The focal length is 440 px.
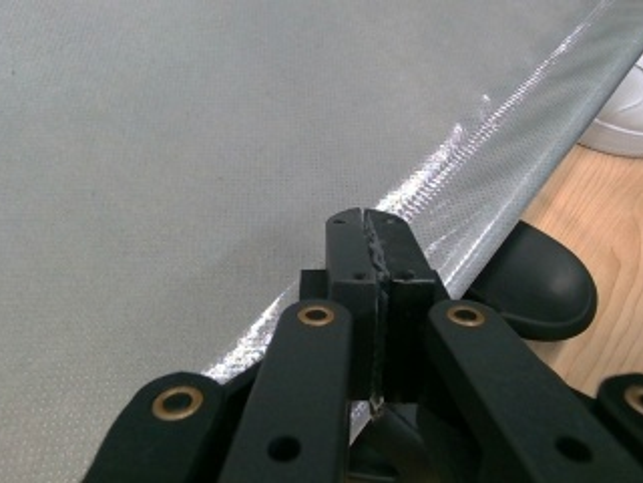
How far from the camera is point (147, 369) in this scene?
0.431 ft

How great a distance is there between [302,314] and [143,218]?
4.29 inches

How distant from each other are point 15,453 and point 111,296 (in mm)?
50

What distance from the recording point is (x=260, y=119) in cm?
19.0

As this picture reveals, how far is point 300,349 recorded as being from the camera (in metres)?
0.068

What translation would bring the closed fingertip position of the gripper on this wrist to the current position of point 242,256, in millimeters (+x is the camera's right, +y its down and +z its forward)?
(-39, 4, 52)

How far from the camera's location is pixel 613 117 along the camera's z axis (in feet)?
1.323

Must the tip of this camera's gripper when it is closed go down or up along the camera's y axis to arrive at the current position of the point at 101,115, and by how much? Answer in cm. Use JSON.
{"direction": "up", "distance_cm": 5.4}

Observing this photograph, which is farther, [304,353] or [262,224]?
[262,224]

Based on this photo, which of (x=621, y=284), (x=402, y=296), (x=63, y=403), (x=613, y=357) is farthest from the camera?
(x=621, y=284)

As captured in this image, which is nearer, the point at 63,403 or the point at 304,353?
the point at 304,353

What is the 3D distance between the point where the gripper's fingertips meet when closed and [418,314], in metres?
0.031

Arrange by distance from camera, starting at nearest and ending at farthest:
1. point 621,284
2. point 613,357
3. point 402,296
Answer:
point 402,296, point 613,357, point 621,284

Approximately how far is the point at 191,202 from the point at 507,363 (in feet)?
0.442

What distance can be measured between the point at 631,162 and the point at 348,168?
1.281 feet

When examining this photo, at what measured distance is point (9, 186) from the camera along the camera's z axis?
160mm

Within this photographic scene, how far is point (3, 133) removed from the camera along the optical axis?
0.168 meters

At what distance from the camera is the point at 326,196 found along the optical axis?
0.180 m

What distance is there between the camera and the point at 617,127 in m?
0.408

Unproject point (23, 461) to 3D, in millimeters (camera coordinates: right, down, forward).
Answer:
(-75, 55, 108)

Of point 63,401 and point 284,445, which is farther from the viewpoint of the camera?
point 63,401

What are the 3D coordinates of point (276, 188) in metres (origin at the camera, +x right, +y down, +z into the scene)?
(-0.018, -0.022, 0.178)

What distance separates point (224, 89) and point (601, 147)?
1.302 feet

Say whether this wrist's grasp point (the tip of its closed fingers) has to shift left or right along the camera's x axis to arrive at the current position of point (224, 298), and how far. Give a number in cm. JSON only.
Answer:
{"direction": "left", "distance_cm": 4.4}

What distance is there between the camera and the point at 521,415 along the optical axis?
0.054 metres

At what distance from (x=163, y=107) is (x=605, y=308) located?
1.164 feet

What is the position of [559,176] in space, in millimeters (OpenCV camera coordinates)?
(224, -61, 409)
